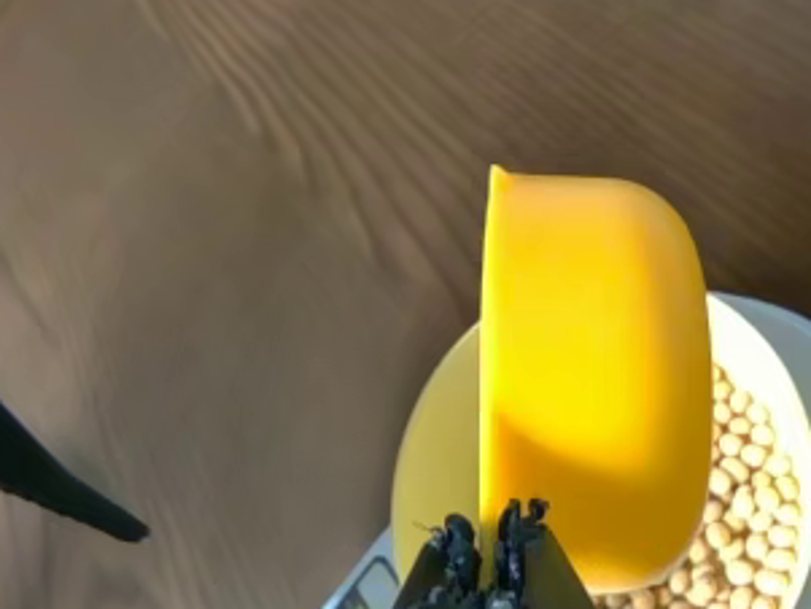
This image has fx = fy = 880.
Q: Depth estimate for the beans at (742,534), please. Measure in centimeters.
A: The camera is 23.9 centimeters from the beans at (742,534).
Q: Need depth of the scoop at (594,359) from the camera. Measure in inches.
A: The camera is 4.4 inches from the scoop at (594,359).
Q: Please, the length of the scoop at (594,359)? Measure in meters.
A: Best guess, 0.058 meters.
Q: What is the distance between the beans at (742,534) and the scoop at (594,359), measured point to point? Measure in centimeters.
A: About 15.3 centimeters, straight-line.
